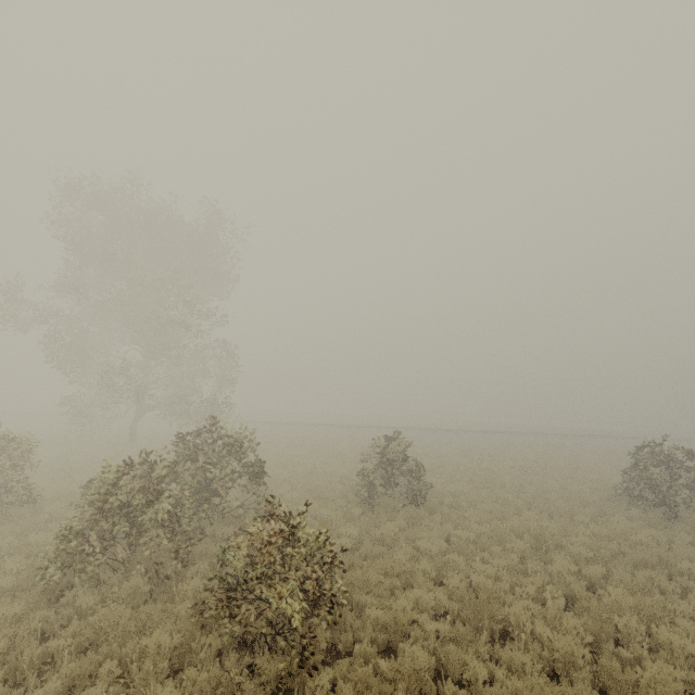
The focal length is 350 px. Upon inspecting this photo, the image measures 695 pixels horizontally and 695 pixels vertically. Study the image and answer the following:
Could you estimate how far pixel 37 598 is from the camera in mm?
6922

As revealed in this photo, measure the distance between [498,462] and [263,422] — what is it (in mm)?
25638

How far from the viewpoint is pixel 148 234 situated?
883 inches

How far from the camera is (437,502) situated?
14.6 metres

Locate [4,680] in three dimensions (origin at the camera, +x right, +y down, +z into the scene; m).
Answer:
(-5.50, 5.34, 5.58)

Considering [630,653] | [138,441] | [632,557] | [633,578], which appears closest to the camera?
[630,653]

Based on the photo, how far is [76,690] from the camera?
5.28 meters

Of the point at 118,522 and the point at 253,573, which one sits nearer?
the point at 253,573

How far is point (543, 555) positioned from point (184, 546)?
9.86 m

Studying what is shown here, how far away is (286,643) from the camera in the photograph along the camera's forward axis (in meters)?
5.66

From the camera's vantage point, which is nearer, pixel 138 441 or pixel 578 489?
pixel 578 489

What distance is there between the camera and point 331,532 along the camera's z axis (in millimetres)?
10633

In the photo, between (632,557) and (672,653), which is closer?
(672,653)

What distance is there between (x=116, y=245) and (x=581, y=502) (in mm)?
28623

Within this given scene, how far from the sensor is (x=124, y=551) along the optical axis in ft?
25.8

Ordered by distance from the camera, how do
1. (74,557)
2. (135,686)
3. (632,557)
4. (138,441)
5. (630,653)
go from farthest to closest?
(138,441)
(632,557)
(74,557)
(630,653)
(135,686)

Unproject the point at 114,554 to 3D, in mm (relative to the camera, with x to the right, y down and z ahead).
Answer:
(-5567, 4944, 8305)

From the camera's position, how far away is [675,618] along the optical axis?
7.16 metres

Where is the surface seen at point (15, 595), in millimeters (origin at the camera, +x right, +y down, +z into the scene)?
(-7250, 5422, 7594)

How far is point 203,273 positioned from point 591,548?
2651cm

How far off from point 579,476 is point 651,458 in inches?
239
